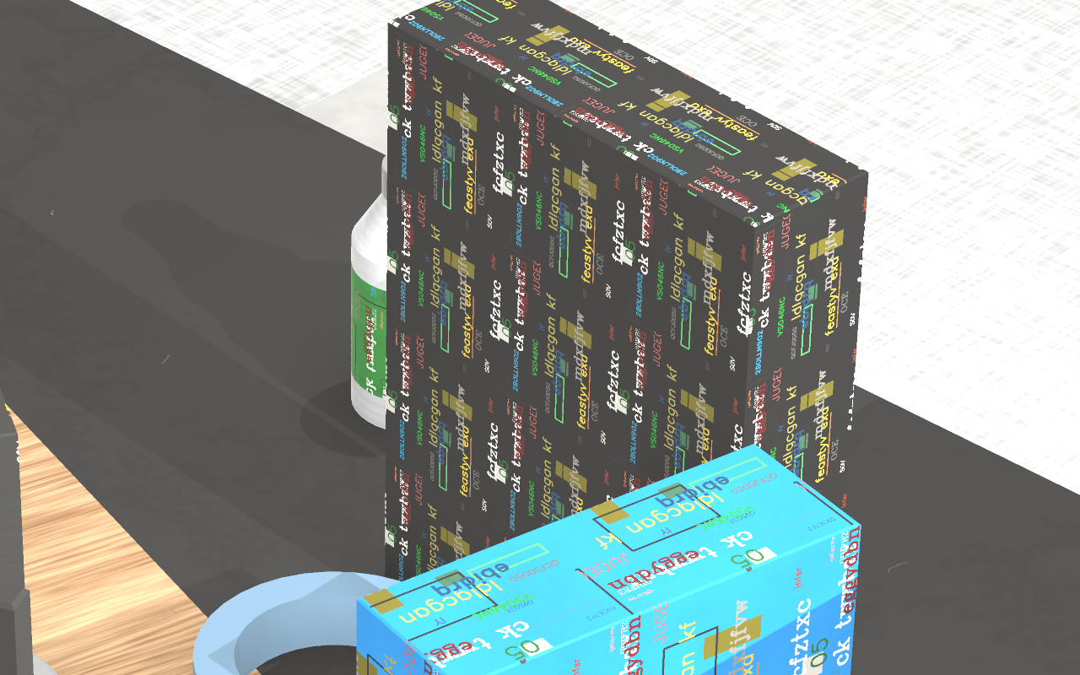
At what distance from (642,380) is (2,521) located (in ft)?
0.793

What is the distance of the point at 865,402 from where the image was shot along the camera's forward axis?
199.4 cm

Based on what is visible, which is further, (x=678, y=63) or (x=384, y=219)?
(x=678, y=63)

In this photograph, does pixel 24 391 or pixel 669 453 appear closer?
pixel 669 453

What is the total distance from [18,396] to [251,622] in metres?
0.220

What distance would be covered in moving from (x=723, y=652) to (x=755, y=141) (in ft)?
0.644

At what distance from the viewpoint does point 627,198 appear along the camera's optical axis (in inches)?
65.35

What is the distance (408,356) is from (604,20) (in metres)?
1.931

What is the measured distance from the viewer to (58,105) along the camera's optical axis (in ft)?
7.184

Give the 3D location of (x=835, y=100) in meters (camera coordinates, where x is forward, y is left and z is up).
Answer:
(3.609, -0.226, 0.181)

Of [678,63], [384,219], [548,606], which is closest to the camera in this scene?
[548,606]

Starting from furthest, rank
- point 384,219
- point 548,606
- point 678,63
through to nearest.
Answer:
point 678,63 → point 384,219 → point 548,606

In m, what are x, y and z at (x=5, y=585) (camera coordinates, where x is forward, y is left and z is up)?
(1.003, 0.113, -0.053)

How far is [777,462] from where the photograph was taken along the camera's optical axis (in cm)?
161.1

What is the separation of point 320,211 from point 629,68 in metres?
0.436

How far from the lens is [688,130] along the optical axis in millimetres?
1666

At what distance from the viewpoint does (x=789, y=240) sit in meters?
1.630

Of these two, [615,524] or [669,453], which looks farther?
[669,453]

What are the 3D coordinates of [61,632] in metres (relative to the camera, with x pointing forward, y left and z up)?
(1.843, 0.187, -0.115)

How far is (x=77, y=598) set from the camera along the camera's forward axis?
186.3 centimetres

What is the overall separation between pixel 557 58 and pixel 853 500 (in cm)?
30.6

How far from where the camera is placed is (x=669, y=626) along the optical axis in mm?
1547

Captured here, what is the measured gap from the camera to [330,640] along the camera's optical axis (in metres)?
1.839
